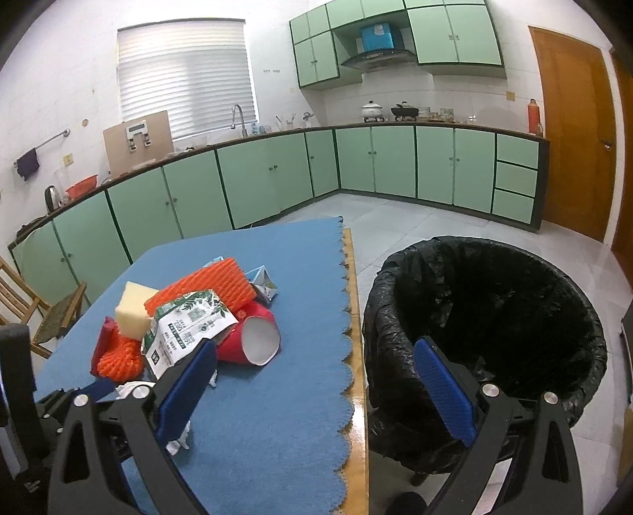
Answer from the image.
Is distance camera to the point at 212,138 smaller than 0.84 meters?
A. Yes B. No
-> B. No
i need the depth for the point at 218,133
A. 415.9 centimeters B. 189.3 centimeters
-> B. 189.3 centimeters
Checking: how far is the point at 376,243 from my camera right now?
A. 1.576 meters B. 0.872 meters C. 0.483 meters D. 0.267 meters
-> A. 1.576 meters
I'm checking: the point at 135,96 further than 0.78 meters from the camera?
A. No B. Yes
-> B. Yes
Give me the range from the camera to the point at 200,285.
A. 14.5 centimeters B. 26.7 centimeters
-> B. 26.7 centimeters
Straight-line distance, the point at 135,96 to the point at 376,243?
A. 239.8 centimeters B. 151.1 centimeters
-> A. 239.8 centimeters
